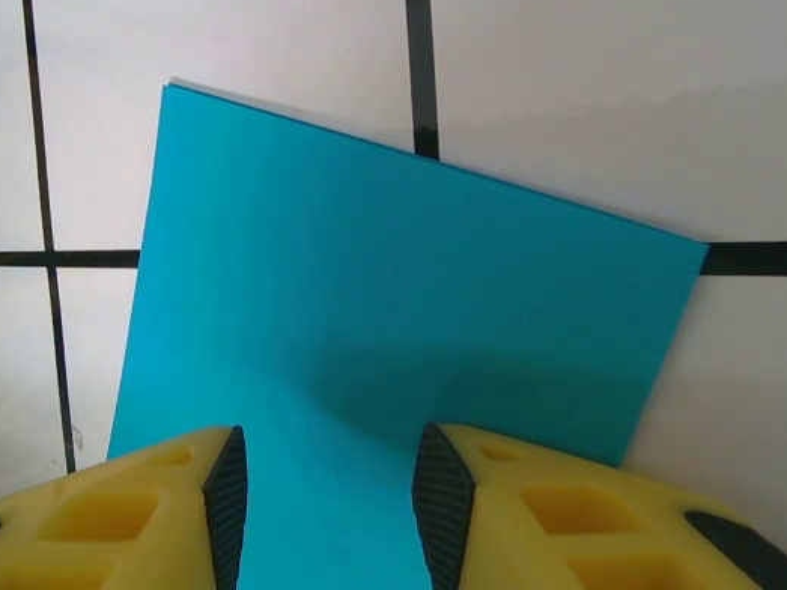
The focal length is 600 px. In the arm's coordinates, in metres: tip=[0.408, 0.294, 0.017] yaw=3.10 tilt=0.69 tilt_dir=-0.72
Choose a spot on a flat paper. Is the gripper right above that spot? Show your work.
Flat paper: pixel (402, 306)
Spot straight below the gripper: (360, 440)
Offset right in the image ≈ 0.008 m
Offset up in the image ≈ 0.023 m
Image right, in the arm's axes = (cos(yaw), sin(yaw)) = (cos(3.10), sin(3.10)) = (-0.999, 0.042)
Image up, in the arm's axes = (-sin(yaw), cos(yaw)) = (-0.042, -0.999)
Move = offset right * image right + offset up * image up = 0.008 * (-0.999, 0.042) + 0.023 * (-0.042, -0.999) = (-0.009, -0.023) m
Goal = tip + move = (0.408, 0.294) + (-0.009, -0.023) = (0.399, 0.271) m
Distance to move = sqrt((-0.009)^2 + (-0.023)^2) = 0.025 m
Lined up (within 0.02 m)? 0.025 >= 0.02, so no
